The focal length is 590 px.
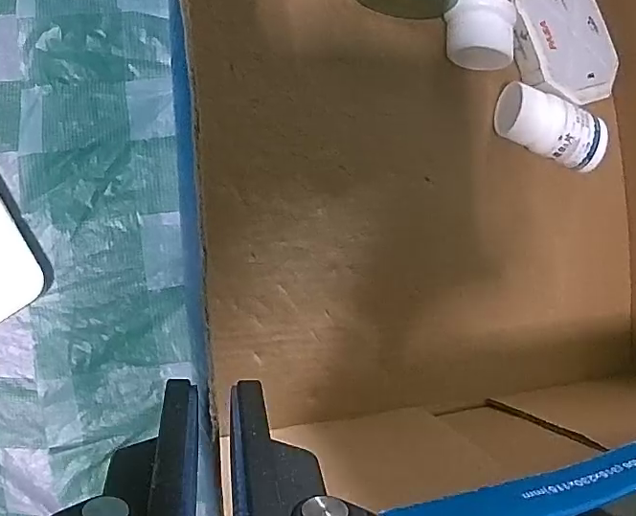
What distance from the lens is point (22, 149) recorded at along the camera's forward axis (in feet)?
0.670

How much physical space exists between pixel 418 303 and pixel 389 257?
0.023 meters

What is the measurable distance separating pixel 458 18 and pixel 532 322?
137 millimetres

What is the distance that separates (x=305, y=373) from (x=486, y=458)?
8.0 cm

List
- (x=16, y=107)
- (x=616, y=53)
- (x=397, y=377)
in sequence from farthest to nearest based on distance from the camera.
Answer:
1. (x=616, y=53)
2. (x=397, y=377)
3. (x=16, y=107)

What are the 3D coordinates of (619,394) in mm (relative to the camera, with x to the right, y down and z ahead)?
(142, 62, 243)

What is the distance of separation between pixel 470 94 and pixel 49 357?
210 millimetres

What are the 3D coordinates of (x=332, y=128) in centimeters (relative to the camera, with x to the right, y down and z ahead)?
(0.7, -5.2, 23.4)

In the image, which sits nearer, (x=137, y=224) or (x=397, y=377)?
(x=137, y=224)

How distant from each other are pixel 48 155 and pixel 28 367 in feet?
0.275

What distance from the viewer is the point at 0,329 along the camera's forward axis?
7.94 inches

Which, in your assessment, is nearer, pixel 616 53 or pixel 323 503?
pixel 323 503

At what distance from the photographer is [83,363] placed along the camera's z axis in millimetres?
211

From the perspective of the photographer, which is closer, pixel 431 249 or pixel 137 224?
pixel 137 224

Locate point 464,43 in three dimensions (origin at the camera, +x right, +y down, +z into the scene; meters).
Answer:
(0.063, -0.087, 0.227)

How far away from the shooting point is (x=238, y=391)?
0.377ft

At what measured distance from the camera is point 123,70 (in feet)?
0.703

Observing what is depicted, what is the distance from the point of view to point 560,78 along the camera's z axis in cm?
24.0

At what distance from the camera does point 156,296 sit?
0.218m

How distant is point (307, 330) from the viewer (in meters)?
0.232

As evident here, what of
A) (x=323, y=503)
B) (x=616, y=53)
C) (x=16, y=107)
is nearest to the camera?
(x=323, y=503)

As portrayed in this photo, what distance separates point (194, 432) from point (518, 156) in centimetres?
20.8

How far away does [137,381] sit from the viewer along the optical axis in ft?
0.710
